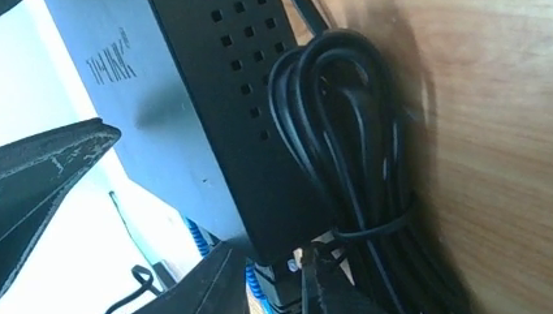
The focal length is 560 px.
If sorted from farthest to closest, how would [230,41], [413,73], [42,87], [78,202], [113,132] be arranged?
[78,202], [42,87], [113,132], [230,41], [413,73]

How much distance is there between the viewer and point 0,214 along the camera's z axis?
0.178 meters

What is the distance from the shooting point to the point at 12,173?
164 mm

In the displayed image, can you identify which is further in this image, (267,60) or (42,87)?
(42,87)

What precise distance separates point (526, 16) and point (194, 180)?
8.6 centimetres

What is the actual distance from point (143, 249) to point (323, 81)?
697mm

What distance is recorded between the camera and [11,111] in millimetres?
684

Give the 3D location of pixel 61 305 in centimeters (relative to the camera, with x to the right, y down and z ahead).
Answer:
(-30.3, 21.0, 78.7)

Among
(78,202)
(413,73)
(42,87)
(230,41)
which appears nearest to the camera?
(413,73)

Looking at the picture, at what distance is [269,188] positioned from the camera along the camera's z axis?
0.374 ft

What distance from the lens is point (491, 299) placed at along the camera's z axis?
9.3 cm

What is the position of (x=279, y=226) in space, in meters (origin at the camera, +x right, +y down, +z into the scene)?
(0.001, 0.014, 0.116)

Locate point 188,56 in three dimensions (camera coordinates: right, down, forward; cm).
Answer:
(-1.7, -1.9, 10.7)

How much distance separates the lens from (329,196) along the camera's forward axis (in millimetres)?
98

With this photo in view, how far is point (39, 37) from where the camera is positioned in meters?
0.666

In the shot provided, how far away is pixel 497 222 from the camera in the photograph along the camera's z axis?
84 mm

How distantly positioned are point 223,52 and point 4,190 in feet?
0.322

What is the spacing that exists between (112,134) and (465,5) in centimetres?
13.2

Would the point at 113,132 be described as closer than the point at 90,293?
Yes

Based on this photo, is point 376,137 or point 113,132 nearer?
point 376,137

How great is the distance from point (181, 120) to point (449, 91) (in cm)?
6.0

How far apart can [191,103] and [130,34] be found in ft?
0.093

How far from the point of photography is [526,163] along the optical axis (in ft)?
0.241
